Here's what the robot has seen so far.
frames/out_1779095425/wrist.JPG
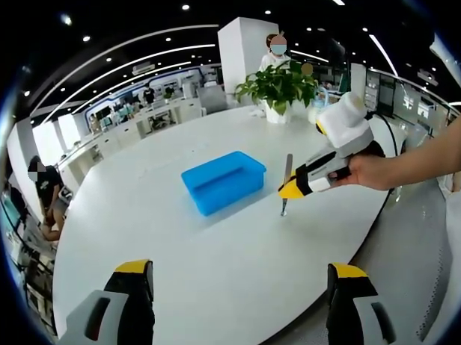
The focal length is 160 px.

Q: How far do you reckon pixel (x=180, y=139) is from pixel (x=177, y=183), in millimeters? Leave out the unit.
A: 378
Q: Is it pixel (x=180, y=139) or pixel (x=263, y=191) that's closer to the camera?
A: pixel (x=263, y=191)
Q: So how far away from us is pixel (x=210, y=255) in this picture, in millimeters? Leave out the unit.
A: 239
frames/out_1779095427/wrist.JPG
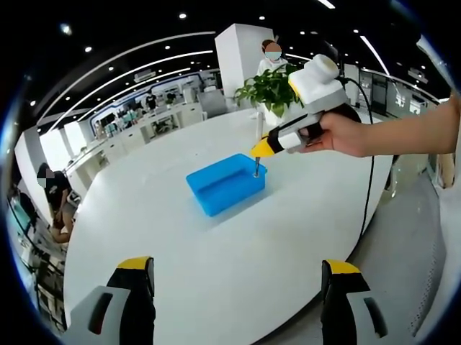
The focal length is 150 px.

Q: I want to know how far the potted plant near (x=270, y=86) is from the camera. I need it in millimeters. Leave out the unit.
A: 563
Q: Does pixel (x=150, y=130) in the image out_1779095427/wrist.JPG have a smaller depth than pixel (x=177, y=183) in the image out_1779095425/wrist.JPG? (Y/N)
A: N
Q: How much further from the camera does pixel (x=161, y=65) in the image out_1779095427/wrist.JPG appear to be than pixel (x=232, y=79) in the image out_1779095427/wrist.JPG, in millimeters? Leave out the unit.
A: 746
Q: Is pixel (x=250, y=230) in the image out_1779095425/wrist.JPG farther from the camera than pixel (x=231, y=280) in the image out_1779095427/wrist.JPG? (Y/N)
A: Y
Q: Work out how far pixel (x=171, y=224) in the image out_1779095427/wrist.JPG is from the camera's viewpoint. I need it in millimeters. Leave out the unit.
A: 319
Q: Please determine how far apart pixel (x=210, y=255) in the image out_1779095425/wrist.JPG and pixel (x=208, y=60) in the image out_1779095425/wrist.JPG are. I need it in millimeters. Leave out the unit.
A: 6068
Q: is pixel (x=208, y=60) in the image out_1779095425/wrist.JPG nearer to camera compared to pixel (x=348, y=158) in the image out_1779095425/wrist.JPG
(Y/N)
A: N
